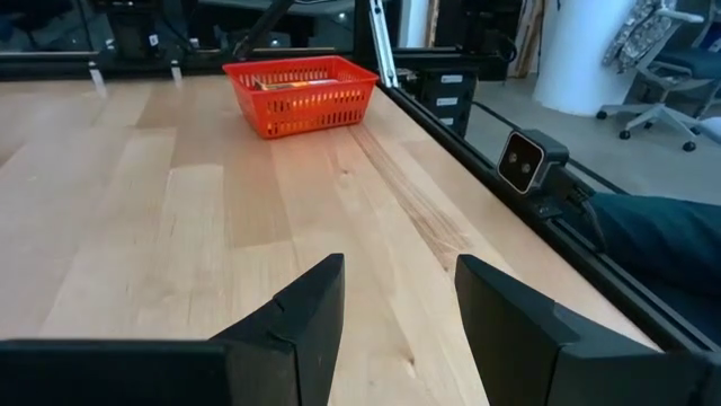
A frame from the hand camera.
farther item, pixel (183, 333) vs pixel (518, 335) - Pixel (183, 333).
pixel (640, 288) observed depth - 266mm.
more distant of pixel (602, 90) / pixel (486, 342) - Pixel (602, 90).
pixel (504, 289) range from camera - 81mm.
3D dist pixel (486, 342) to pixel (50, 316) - 265mm.
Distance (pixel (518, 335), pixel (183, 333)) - 218mm.
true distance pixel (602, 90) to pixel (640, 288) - 3017mm.
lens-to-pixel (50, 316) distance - 224mm.
